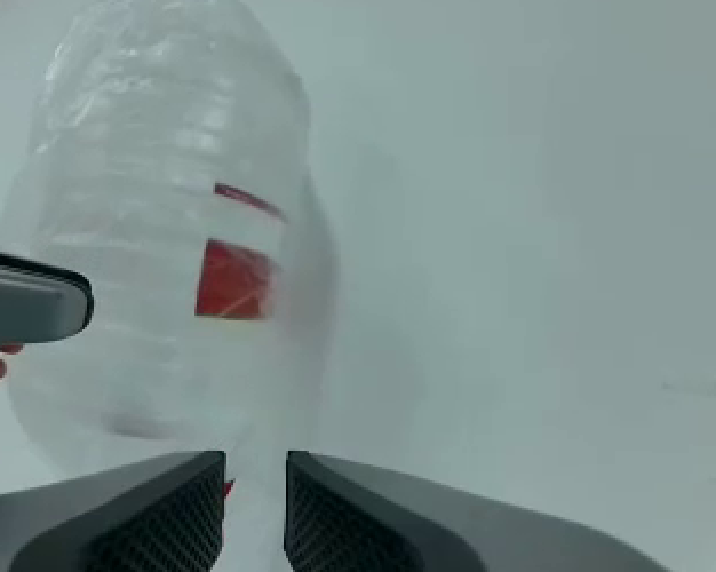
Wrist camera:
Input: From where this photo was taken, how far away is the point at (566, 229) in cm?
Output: 40.0
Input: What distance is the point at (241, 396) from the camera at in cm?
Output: 26.4
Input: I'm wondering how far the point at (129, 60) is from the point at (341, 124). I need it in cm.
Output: 28.5
